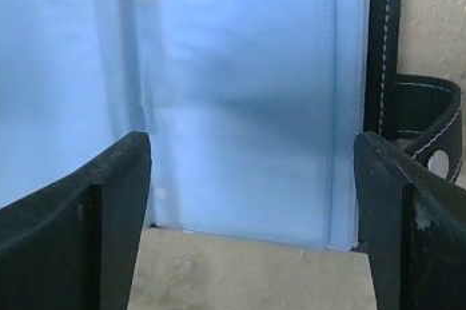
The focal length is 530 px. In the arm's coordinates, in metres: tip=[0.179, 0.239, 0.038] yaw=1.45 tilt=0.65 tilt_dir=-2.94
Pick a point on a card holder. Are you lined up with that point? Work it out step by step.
Card holder: at (249, 54)
Where the gripper would land if lowered straight down: (266, 123)
Offset right in the picture ≈ -0.006 m
Offset up in the picture ≈ 0.022 m
Picture right, in the arm's axes = (cos(yaw), sin(yaw)) = (cos(1.45), sin(1.45)) = (0.121, 0.993)
Picture up, in the arm's axes = (-sin(yaw), cos(yaw)) = (-0.993, 0.121)
Move = offset right × picture right + offset up × picture up = -0.006 × (0.121, 0.993) + 0.022 × (-0.993, 0.121) = (-0.023, -0.003) m
Target = tip + move = (0.179, 0.239) + (-0.023, -0.003) = (0.156, 0.236) m
Distance to move = √((-0.023)² + (-0.003)²) = 0.023 m
Lined up (within 0.02 m)? 0.023 ≥ 0.02, so no
